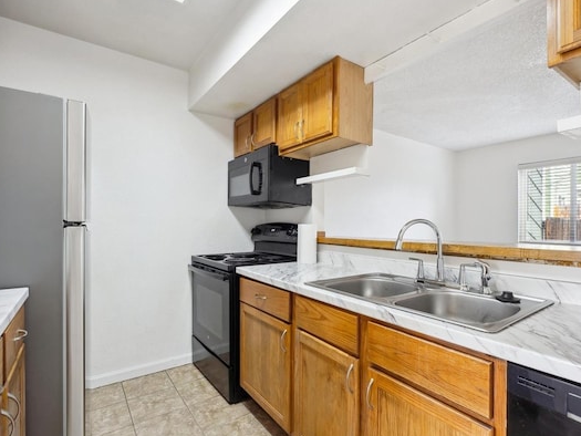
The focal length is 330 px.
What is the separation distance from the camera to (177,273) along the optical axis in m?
2.71

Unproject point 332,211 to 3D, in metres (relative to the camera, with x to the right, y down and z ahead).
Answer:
(0.35, -0.05, 2.66)

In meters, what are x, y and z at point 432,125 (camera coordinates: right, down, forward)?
(1.66, -1.08, 3.76)

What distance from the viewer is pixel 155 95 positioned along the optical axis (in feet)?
8.64

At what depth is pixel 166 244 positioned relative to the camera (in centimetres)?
266

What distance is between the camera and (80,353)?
1.46 m

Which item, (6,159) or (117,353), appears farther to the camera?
(117,353)

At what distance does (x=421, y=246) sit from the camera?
68.7 inches

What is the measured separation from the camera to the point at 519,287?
1.35 meters

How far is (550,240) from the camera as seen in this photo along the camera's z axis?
406 centimetres

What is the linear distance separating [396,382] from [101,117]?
2.51 meters

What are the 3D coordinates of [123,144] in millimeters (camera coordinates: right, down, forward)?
(-1230, -543, 2496)

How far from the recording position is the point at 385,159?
3992 mm

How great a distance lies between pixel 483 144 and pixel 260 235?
3726 millimetres

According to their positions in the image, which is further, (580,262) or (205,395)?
(205,395)

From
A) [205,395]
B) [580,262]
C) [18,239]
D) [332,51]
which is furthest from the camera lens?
[205,395]

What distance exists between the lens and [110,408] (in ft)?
6.83

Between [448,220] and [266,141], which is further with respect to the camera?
[448,220]

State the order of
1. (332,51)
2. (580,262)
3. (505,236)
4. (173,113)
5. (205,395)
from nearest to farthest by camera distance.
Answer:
(580,262) → (332,51) → (205,395) → (173,113) → (505,236)

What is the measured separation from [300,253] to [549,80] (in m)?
2.43

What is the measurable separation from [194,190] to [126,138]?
614mm

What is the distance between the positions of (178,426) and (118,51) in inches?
101

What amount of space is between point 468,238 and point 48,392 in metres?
5.39
